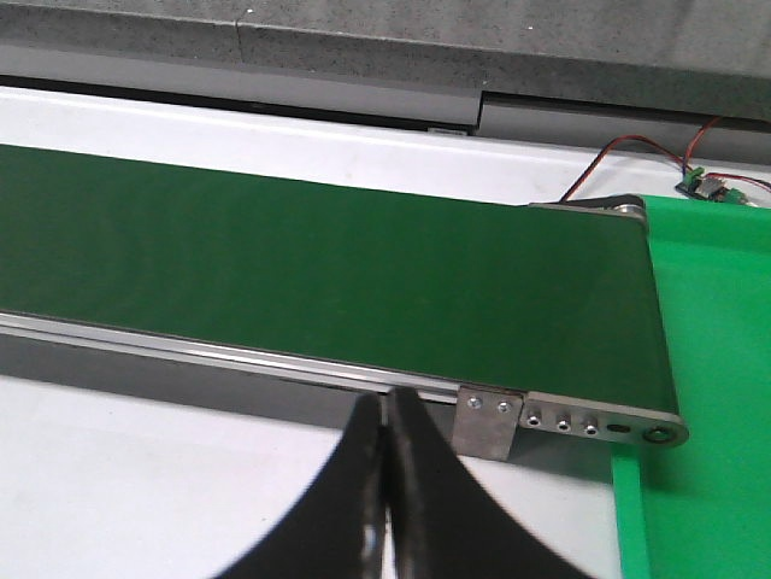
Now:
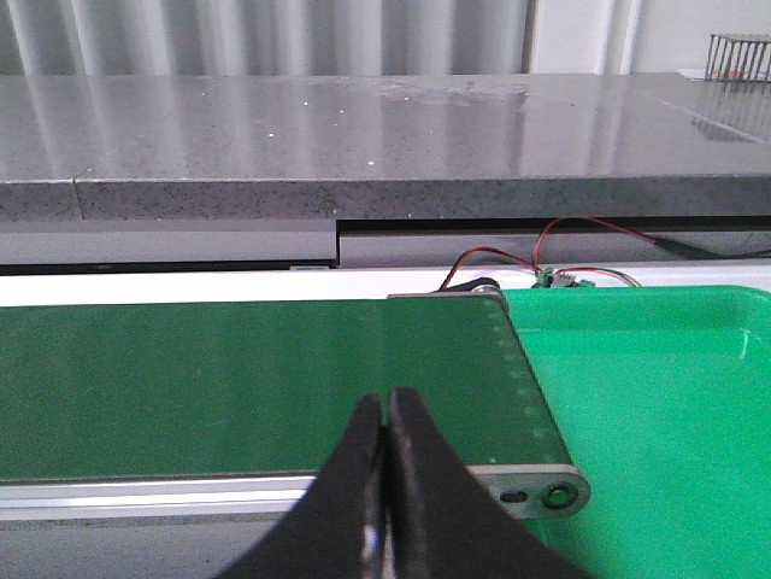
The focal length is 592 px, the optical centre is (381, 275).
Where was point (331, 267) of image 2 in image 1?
[470, 133]
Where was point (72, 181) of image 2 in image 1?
[235, 24]
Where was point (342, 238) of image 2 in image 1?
[486, 105]
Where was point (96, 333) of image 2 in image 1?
[269, 206]
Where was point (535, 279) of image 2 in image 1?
[681, 177]
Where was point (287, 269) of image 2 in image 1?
[425, 131]
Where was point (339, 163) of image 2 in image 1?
[496, 24]
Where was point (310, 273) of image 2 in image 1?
[447, 139]
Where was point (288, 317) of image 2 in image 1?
[433, 214]
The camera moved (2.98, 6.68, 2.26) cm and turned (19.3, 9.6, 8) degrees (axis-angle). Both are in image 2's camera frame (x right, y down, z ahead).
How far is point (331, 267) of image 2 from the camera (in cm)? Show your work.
Match in image 1: (470, 133)
Lens distortion: small
Corrected for the turn = (470, 133) rotated by (-19.3, -9.6, -8) degrees = (362, 332)
Parallax in y = 332 - 267 = 65 px
Pixels from centre = 332 - 275 = 57 px
Depth = (focal length * move down - pixels from centre * move ahead) / parallax = (592 * 6.68 - 57 * 2.26) / 65 = (3954.56 - 128.82) / 65 = 3825.74 / 65 = 58.9 cm
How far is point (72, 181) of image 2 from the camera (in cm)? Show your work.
Match in image 1: (235, 24)
Lens distortion: small
Corrected for the turn = (235, 24) rotated by (-19.3, -9.6, -8) degrees = (119, 258)
Parallax in y = 258 - 181 = 77 px
Pixels from centre = 258 - 275 = -17 px
Depth = (focal length * move down - pixels from centre * move ahead) / parallax = (592 * 6.68 - (-17) * 2.26) / 77 = (3954.56 - (-38.42)) / 77 = 3992.98 / 77 = 51.9 cm
